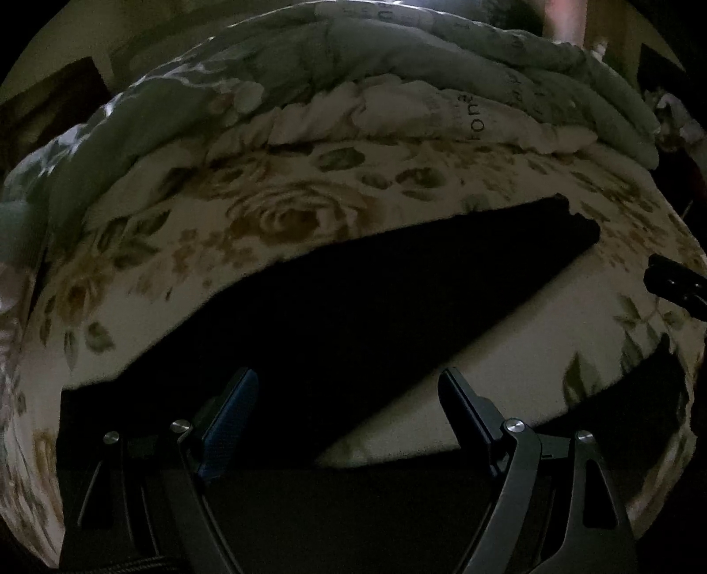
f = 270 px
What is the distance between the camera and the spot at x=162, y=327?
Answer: The distance between the lens and the spot at x=162, y=327 is 8.8 inches.
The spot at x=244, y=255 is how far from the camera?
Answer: Measured from the camera, the spot at x=244, y=255 is 10.4 inches away.
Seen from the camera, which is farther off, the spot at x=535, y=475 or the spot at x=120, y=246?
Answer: Depth comparison of the spot at x=535, y=475 and the spot at x=120, y=246: the farther is the spot at x=120, y=246.
